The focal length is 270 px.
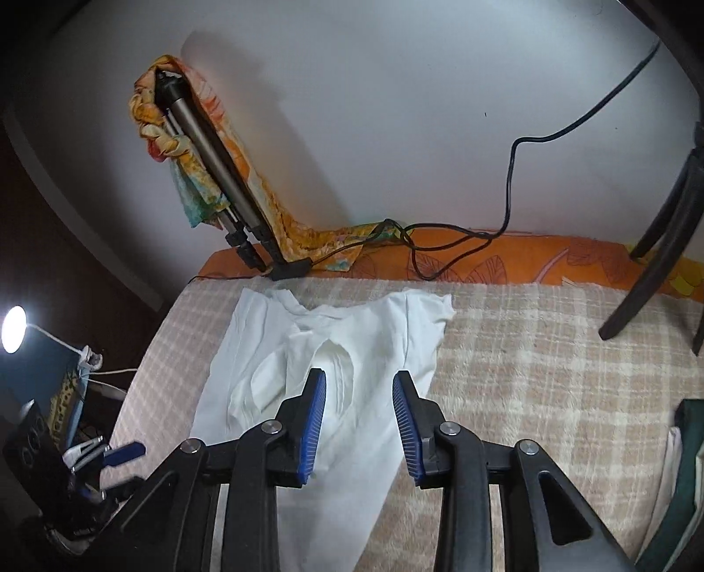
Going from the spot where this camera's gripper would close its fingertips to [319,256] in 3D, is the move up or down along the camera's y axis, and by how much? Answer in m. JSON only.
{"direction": "up", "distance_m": 0.093}

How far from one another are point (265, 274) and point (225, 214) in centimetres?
11.1

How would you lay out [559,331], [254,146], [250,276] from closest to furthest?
[559,331]
[254,146]
[250,276]

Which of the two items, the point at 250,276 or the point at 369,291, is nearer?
the point at 369,291

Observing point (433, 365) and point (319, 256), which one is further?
point (319, 256)

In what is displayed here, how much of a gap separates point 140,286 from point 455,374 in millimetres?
1726

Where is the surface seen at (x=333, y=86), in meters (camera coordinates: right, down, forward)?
(-0.020, -0.222, 0.213)

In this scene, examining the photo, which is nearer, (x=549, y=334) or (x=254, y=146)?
(x=549, y=334)

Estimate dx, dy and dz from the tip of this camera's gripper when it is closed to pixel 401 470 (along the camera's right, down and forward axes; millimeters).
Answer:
(33, 81, 32)

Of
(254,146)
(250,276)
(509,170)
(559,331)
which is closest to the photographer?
(559,331)

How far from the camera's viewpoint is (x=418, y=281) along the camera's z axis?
10.31 inches

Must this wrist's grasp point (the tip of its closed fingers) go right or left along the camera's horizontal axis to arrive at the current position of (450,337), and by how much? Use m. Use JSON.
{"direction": "right", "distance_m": 0.079}

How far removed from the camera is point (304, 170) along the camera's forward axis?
1.017 ft

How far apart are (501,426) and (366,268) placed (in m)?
0.214

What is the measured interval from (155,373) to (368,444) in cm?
40.5

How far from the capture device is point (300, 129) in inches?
10.46

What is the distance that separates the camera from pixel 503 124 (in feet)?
0.607

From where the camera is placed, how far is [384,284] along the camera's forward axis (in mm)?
276

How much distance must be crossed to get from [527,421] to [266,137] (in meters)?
0.392

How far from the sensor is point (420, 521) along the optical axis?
0.432ft

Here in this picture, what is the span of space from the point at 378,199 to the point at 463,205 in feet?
0.337

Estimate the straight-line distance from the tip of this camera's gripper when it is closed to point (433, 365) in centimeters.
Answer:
9.3

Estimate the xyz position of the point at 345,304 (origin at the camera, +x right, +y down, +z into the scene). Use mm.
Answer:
(-8, 2, 283)

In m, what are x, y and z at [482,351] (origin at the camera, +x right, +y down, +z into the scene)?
(0.101, 0.038, 0.191)

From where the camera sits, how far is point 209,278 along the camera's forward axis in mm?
466

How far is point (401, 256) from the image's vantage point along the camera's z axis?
292mm

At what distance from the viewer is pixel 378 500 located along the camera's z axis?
15.1 cm
